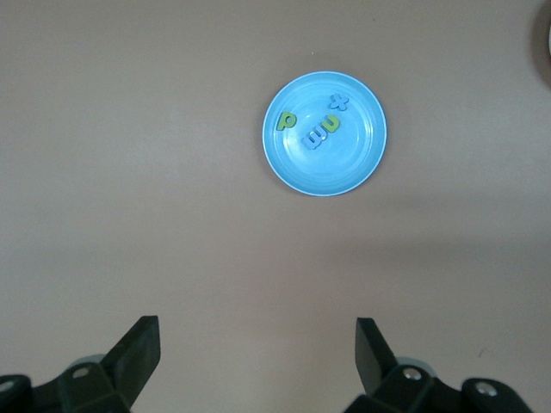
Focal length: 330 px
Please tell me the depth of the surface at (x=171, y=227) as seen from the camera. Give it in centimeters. 60.6 centimeters.
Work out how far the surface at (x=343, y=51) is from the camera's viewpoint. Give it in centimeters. 54.7 centimeters.
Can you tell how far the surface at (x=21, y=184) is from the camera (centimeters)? 61.7 centimeters.
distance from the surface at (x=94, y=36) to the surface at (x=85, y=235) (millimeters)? 354 millimeters.
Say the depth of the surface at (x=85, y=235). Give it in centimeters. 62.0 centimeters.
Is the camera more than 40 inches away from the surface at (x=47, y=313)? No.
